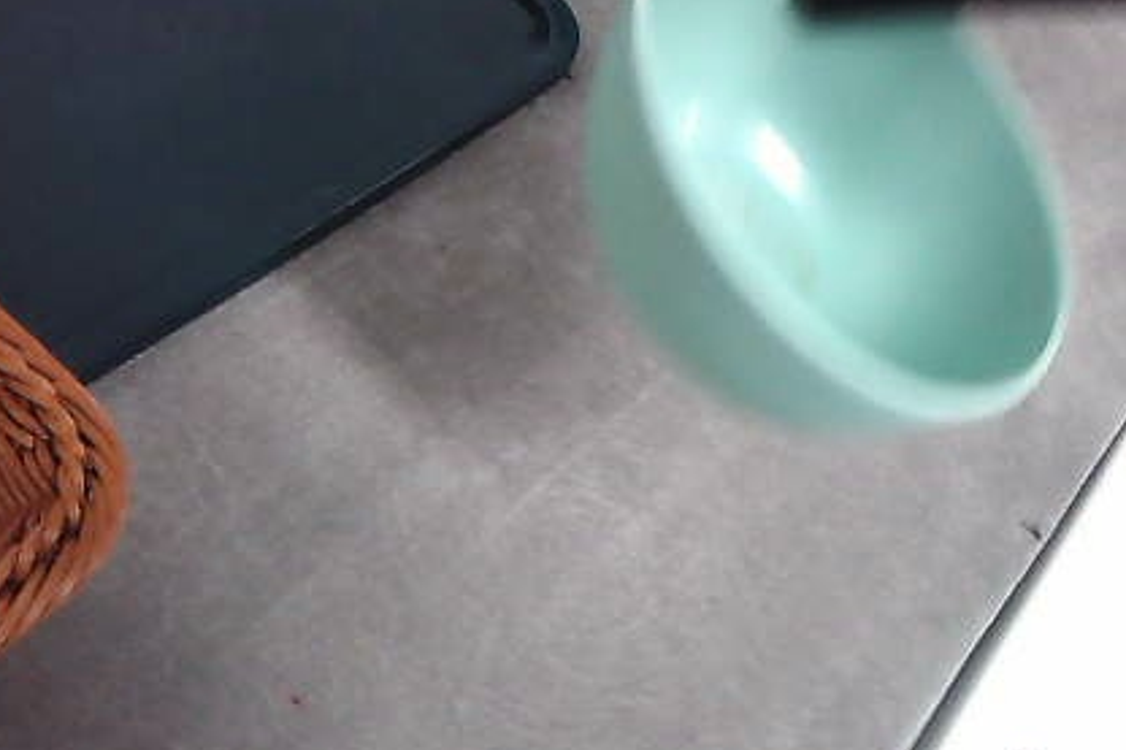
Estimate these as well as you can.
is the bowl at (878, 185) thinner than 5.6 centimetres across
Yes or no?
no
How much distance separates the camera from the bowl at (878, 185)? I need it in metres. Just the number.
0.348
